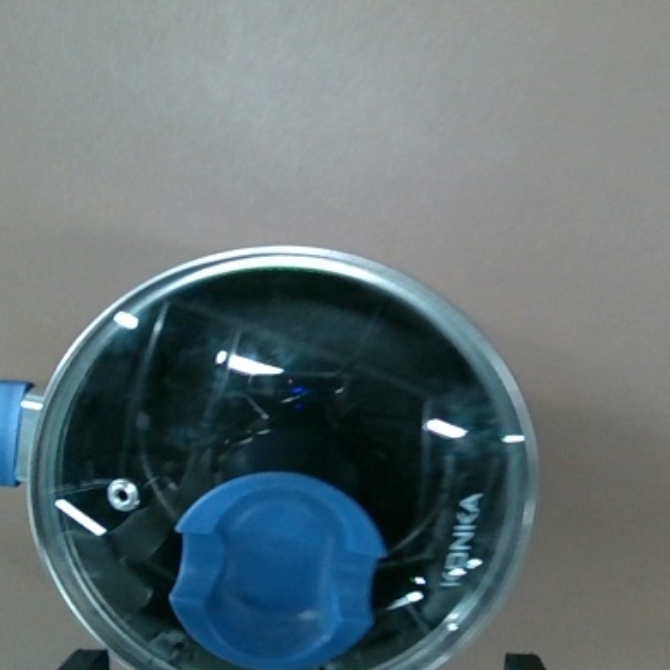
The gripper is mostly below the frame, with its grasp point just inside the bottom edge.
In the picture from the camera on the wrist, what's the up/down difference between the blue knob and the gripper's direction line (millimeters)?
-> Up: 14mm
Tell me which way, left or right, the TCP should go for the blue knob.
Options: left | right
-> left
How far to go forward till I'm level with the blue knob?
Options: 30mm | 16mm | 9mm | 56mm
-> 30mm
